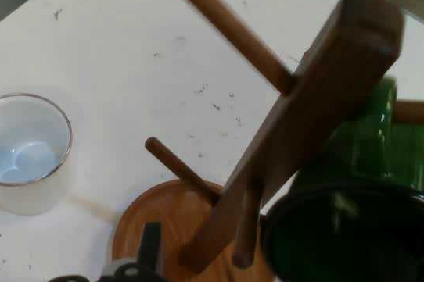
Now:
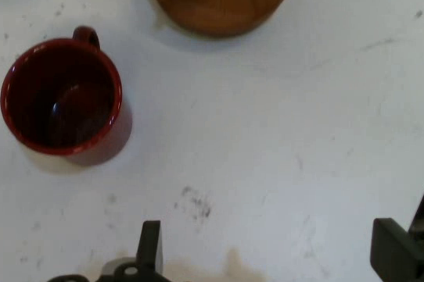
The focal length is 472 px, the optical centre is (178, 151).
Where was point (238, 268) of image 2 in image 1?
out of view
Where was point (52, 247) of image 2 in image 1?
out of view
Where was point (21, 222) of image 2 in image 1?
out of view
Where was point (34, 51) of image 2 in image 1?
out of view
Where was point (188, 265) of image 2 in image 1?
out of view
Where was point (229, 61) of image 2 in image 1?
out of view
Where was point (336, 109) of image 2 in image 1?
out of view
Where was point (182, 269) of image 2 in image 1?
out of view
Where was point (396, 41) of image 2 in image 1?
out of view
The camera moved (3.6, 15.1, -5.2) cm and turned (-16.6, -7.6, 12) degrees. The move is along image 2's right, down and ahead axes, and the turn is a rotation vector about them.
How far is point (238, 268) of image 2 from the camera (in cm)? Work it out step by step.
Match in image 1: out of view, so can't triangulate
Depth by eye ≈ 43.3 cm
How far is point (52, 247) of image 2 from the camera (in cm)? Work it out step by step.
Match in image 1: out of view, so can't triangulate
Depth by eye ≈ 45.0 cm
